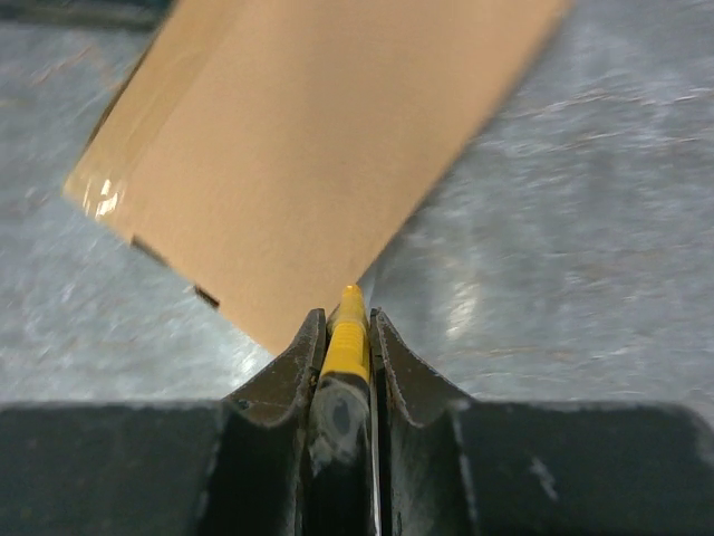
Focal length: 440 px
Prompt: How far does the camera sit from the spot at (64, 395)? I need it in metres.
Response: 0.251 metres

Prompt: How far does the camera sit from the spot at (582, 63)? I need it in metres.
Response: 0.199 metres

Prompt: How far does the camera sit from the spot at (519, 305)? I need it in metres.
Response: 0.214 metres

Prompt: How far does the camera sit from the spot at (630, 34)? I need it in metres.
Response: 0.195 metres

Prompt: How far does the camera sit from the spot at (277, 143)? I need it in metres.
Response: 0.198 metres

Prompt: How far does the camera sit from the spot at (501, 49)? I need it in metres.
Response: 0.194 metres

